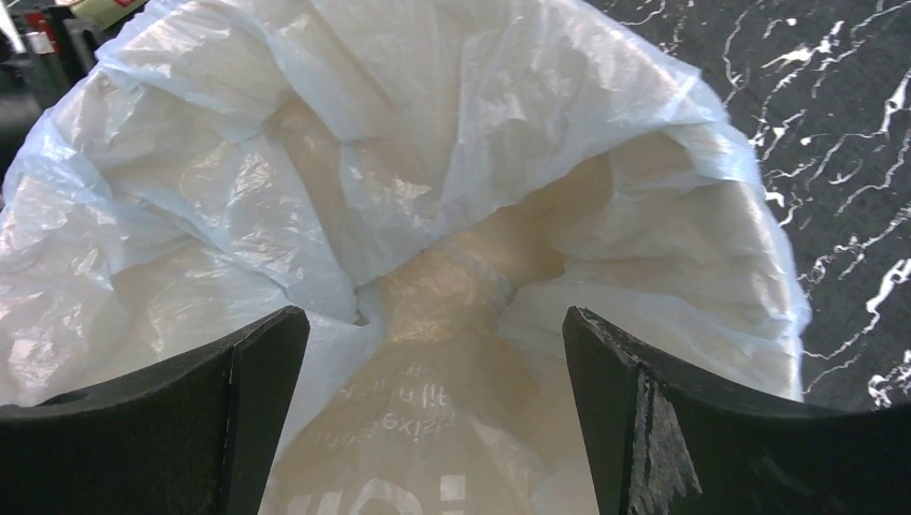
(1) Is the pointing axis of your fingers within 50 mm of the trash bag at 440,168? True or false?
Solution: True.
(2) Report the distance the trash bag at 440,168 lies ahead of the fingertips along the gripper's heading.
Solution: 49 mm.
